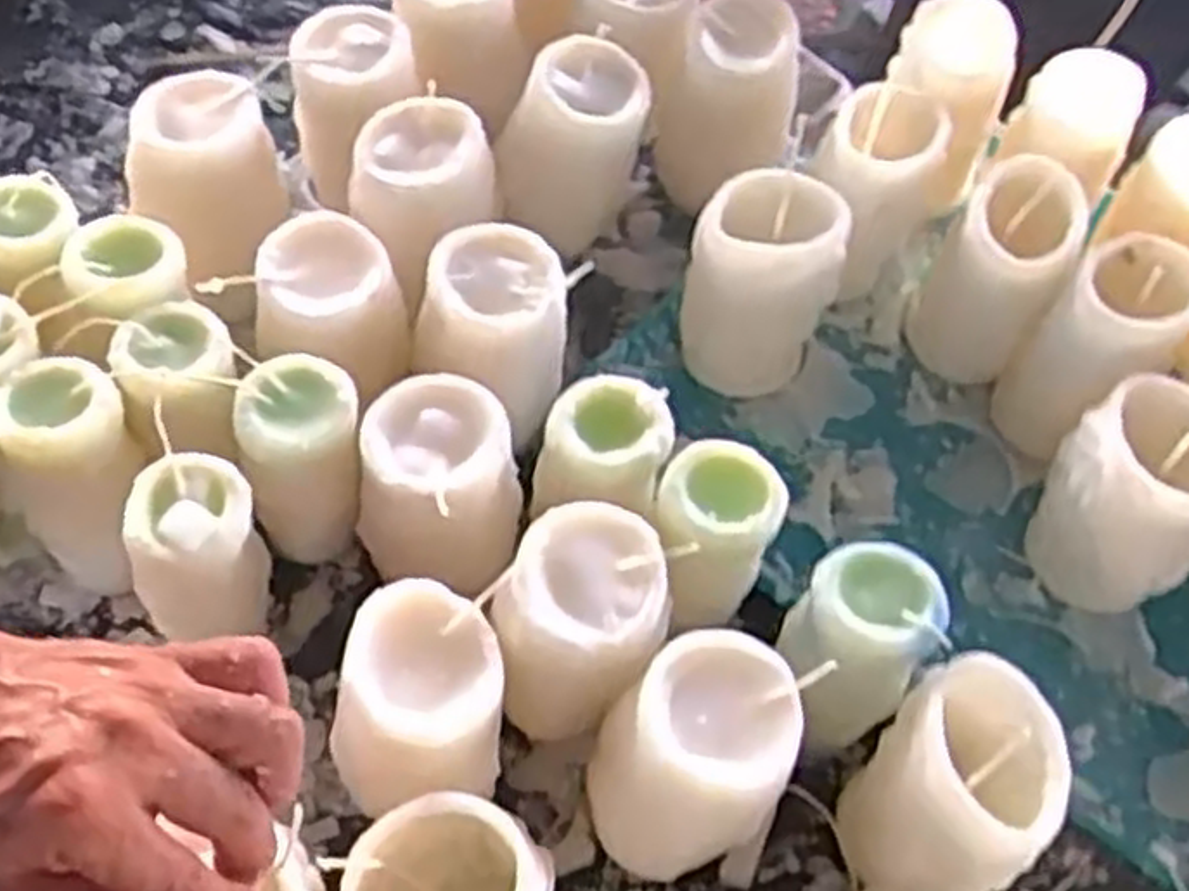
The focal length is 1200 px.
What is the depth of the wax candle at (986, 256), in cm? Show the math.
Opposite edges: (1061, 164), (928, 373)
Actual size ≈ 12.6 cm
Size in the image = sqrt((1061 - 928)^2 + (373 - 164)^2) = 248 px
Distance = focal length * actual size / size in the image = 1200 * 12.6 / 248 = 61.0 cm
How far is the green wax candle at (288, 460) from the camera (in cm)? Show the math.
Opposite edges: (296, 353), (295, 562)
Actual size ≈ 9.5 cm
Size in the image = sqrt((296 - 295)^2 + (562 - 353)^2) = 209 px
Distance = focal length * actual size / size in the image = 1200 * 9.5 / 209 = 54.5 cm
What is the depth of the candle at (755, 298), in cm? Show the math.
Opposite edges: (785, 167), (739, 399)
Actual size ≈ 11.9 cm
Size in the image = sqrt((785 - 739)^2 + (399 - 167)^2) = 237 px
Distance = focal length * actual size / size in the image = 1200 * 11.9 / 237 = 60.3 cm
